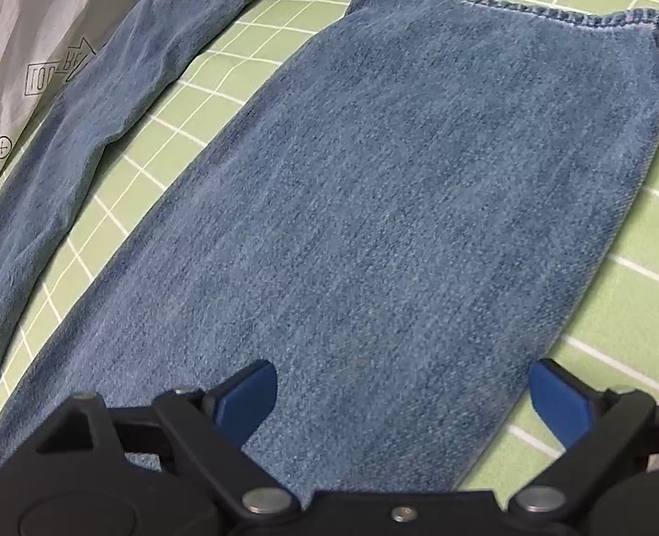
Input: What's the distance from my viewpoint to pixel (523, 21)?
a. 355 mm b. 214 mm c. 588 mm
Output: b.
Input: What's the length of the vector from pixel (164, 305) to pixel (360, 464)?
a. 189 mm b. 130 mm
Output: b.
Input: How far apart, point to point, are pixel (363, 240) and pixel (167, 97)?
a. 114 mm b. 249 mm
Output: b.
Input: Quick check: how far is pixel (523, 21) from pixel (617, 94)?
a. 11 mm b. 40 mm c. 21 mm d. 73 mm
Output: d.
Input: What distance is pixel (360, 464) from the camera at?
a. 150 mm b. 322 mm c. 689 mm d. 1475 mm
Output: a.
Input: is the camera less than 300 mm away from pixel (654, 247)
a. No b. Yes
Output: b.
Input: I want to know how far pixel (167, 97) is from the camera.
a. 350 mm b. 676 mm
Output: a.
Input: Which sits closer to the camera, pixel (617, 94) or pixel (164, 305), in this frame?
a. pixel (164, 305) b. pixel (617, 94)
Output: b.
